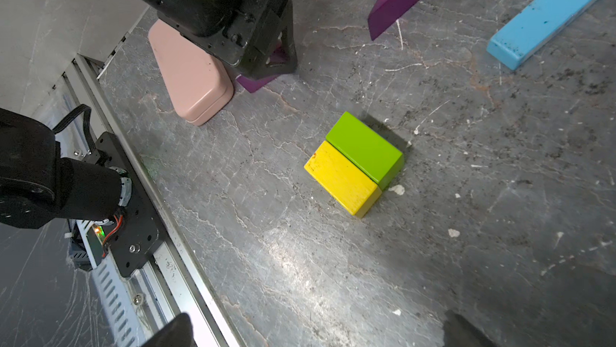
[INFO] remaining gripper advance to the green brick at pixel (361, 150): 13.0 centimetres
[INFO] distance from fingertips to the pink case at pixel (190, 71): 30.6 centimetres
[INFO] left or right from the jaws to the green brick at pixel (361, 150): Right
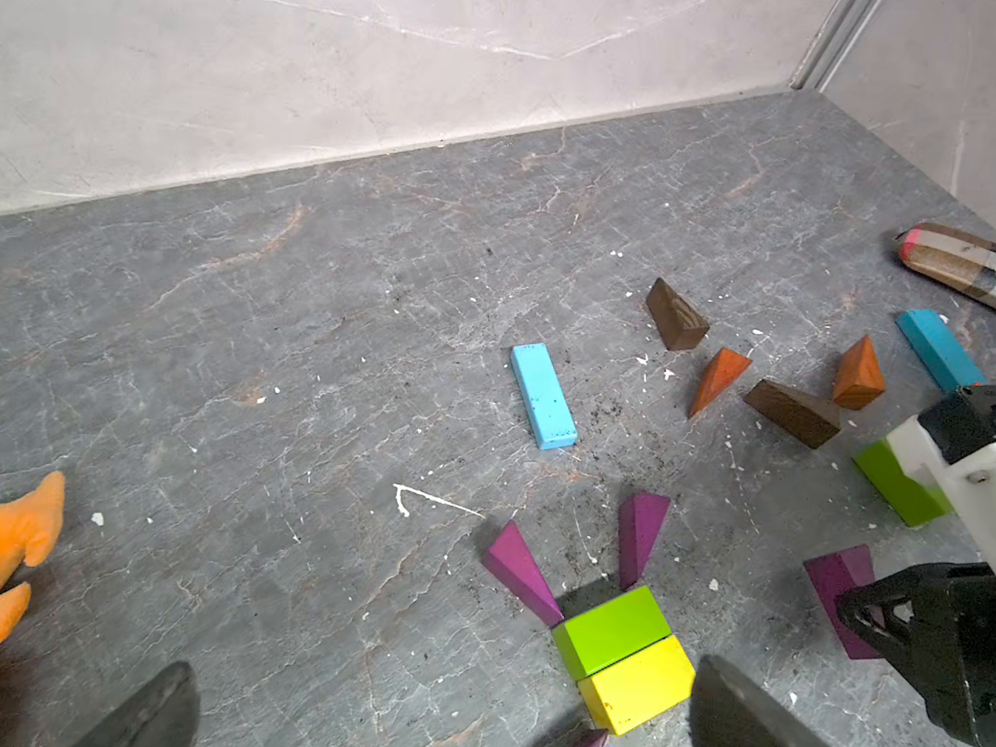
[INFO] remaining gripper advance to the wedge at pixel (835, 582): 17.3 centimetres
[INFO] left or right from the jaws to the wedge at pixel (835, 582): Right
